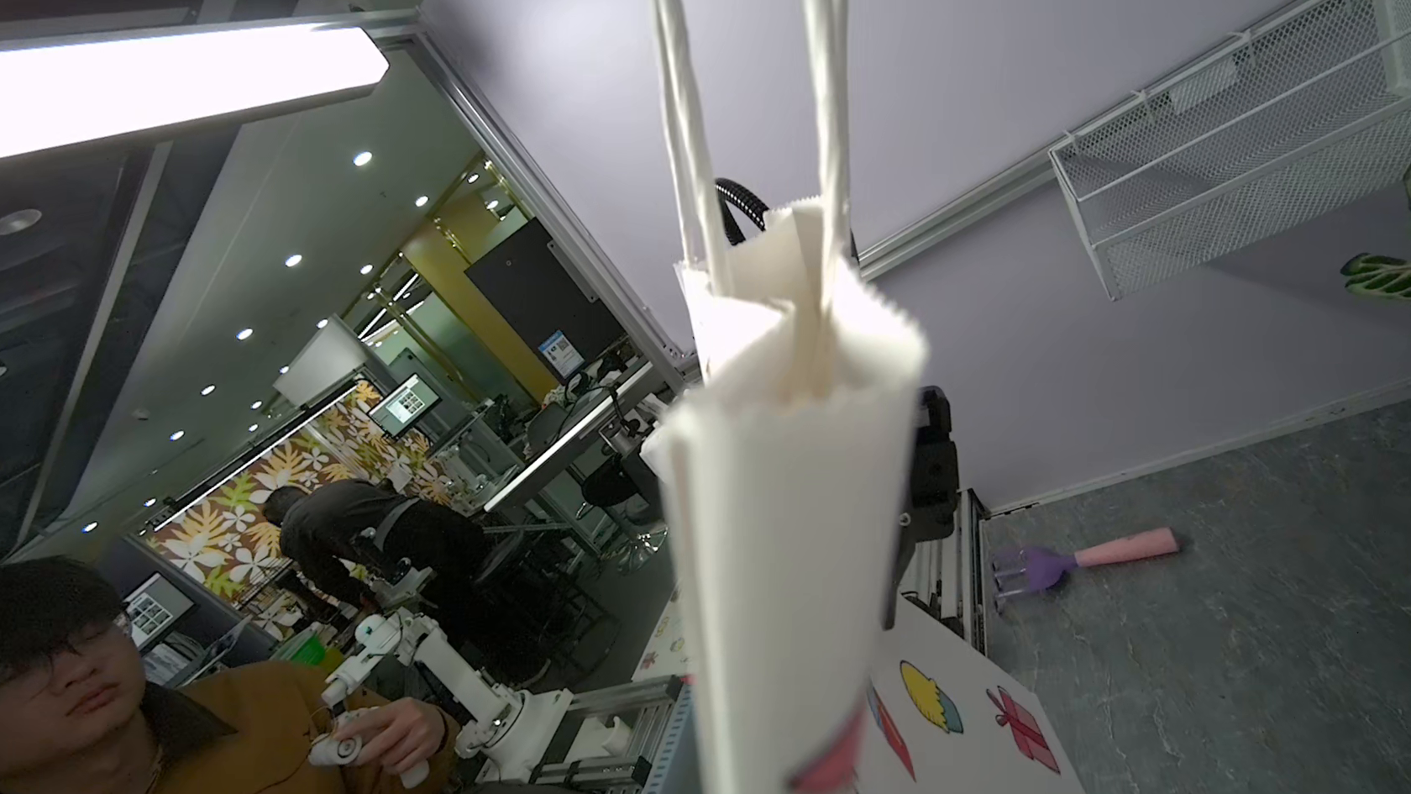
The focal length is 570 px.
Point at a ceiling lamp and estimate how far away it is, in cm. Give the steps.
Pixel: (146, 85)
Opposite edges: (162, 34), (176, 135)
Span in the image = sqrt((176 - 162)^2 + (135 - 34)^2) = 102 px
Actual span ≈ 8.5 cm
Distance from the camera = focal length * actual span / span in the image = 570 * 8.5 / 102 = 47.5 cm
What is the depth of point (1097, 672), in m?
0.566
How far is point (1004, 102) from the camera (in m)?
0.588
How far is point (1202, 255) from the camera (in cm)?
47.4
